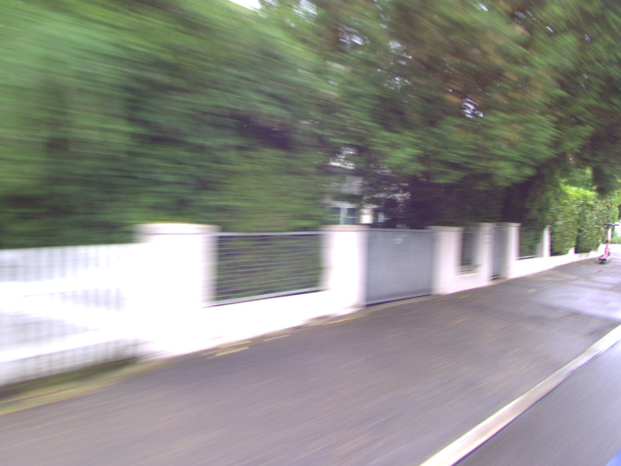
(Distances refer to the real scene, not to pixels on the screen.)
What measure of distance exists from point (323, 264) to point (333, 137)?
1629mm

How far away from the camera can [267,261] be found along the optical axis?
5.50 meters

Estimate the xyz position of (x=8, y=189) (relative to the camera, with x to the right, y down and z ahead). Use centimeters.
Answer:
(-366, -50, 522)

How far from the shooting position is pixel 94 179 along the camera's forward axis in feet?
14.8

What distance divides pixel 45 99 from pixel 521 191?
10.4m

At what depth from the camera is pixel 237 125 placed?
4.86m

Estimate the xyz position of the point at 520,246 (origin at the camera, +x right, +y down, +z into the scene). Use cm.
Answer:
(502, 31, 1125)

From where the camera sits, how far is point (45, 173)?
4.75 meters

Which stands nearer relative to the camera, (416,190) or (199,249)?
(199,249)

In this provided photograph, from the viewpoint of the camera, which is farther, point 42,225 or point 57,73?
point 42,225

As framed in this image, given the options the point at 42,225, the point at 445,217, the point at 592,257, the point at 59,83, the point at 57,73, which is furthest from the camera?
the point at 592,257

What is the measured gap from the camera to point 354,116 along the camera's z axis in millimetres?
5814

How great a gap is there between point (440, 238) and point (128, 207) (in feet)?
18.8

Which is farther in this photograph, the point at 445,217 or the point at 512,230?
the point at 512,230

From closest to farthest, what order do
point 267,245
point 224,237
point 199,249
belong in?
point 199,249
point 224,237
point 267,245

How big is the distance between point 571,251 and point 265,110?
42.7 ft

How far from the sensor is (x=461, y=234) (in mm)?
8690

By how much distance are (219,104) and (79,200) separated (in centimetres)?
188

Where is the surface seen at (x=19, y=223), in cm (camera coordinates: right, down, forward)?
(-451, -14, 671)

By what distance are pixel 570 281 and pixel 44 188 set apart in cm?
1028

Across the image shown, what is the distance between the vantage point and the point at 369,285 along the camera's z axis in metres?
6.83

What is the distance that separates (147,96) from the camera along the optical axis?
13.1 ft

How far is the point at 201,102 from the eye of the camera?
4314 millimetres
